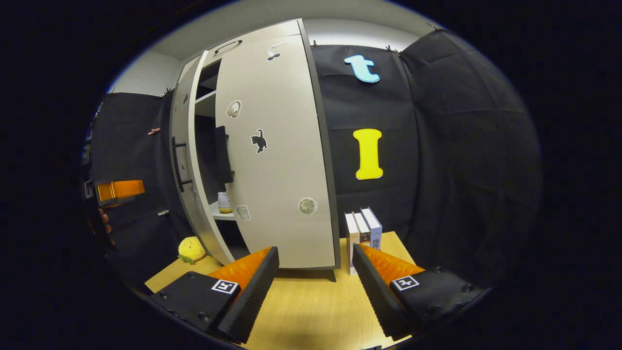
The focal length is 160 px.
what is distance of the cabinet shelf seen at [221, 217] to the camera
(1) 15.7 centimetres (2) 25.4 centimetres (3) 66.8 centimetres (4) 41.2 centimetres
(4) 41.2 centimetres
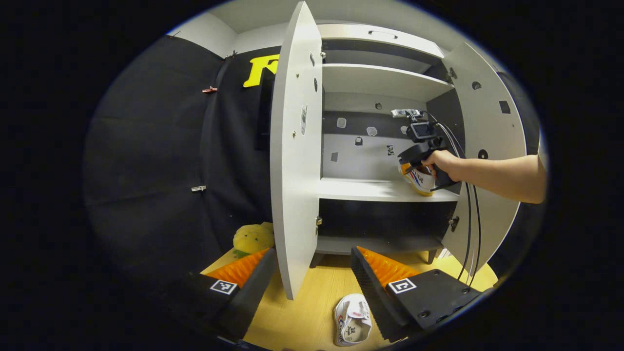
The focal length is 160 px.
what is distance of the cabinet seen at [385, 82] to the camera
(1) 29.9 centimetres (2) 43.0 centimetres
(2) 43.0 centimetres
